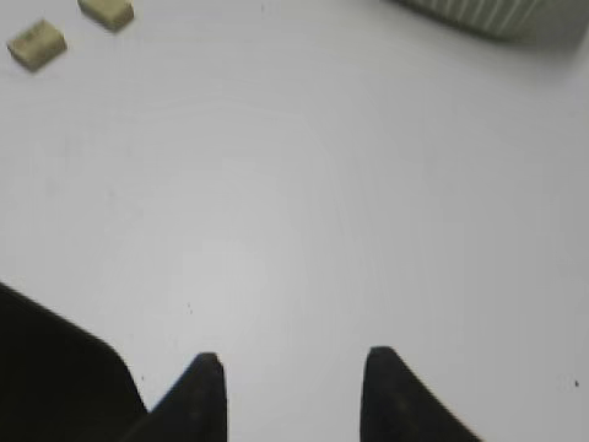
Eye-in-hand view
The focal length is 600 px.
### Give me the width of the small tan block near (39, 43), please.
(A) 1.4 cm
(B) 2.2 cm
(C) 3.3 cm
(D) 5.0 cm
C

